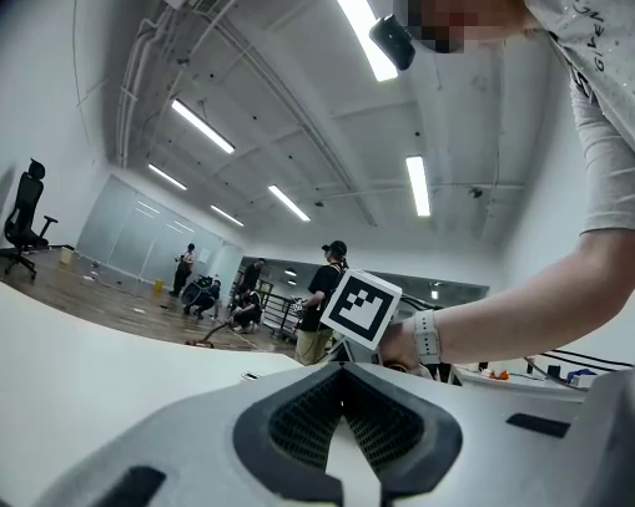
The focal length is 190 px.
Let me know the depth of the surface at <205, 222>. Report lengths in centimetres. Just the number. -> 610.0
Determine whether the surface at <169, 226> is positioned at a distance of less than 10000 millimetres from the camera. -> yes
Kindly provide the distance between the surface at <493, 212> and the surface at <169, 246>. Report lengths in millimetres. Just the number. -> 8058
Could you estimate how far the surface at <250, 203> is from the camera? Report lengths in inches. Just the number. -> 253.6
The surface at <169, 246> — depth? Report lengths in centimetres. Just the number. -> 511.7
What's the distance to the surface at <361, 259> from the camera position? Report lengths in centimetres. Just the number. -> 463.5
